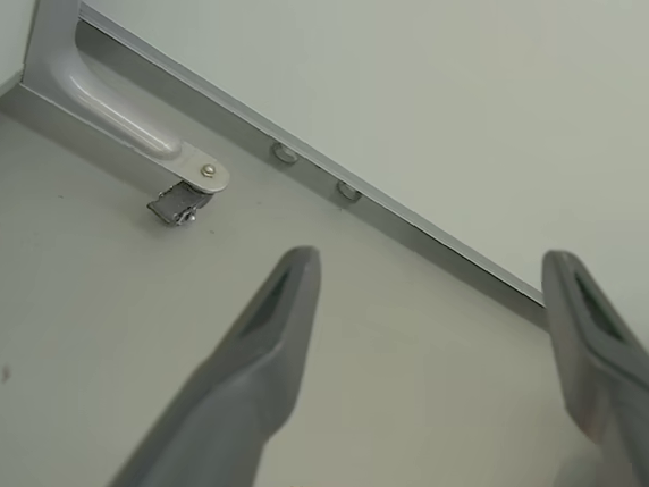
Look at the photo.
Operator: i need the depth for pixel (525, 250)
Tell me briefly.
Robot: From the lens, pixel (525, 250) is about 72.4cm away.
